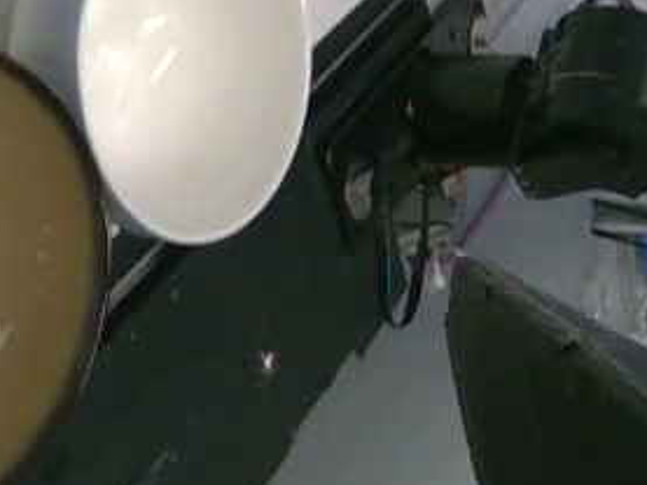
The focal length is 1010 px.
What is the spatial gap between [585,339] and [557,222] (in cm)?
71.6

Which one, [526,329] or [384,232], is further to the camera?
[384,232]

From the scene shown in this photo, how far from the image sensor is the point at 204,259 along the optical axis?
43.4 cm

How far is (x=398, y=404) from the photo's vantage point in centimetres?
60.8

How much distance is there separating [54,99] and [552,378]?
0.601 feet

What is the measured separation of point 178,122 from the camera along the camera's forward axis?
0.370 m

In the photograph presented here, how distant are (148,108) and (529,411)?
0.281m

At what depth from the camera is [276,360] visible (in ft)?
1.601

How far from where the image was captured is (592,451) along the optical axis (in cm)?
10.2

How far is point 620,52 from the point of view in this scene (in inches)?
18.97

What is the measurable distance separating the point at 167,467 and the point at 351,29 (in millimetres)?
236

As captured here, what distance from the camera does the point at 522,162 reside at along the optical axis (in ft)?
1.689

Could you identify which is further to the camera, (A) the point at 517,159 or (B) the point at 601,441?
(A) the point at 517,159

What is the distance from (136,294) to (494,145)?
0.218 m

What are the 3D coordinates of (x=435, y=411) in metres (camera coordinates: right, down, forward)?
(0.067, 0.104, 0.652)

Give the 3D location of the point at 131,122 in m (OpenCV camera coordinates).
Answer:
(-0.072, -0.045, 0.374)

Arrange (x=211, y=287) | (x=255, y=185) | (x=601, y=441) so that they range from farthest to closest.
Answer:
(x=211, y=287)
(x=255, y=185)
(x=601, y=441)

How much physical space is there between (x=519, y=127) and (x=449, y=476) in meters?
0.268

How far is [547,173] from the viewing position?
1.664 ft

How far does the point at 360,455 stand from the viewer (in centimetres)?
57.4

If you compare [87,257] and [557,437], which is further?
[87,257]

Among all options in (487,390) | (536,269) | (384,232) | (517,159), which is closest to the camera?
(487,390)

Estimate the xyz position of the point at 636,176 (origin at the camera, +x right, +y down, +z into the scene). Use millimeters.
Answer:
(143, -32, 491)
